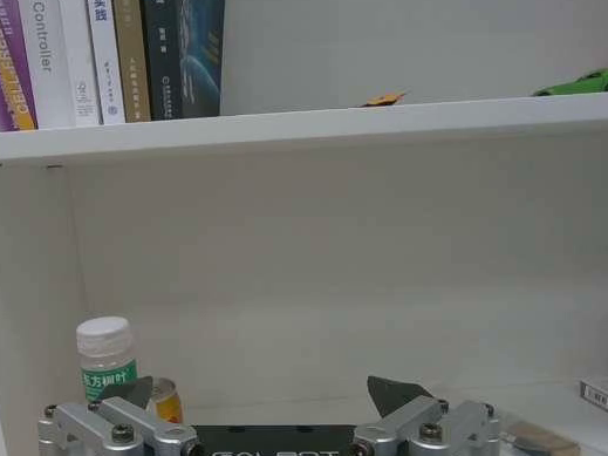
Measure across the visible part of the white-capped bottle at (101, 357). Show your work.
Actual size: about 3.8 cm
Edge pixels: (79, 361), (133, 352)
Apparent size = sqrt((133 - 79)^2 + (361 - 352)^2) = 55 px
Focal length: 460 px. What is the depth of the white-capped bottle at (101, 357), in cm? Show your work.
Depth = focal length * actual size / apparent size = 460 * 3.8 / 55 = 31.8 cm
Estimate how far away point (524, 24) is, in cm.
51.8
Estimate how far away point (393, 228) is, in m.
0.570
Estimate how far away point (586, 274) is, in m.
0.586
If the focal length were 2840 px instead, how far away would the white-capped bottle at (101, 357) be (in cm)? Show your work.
Depth = focal length * actual size / apparent size = 2840 * 3.8 / 55 = 196.2 cm
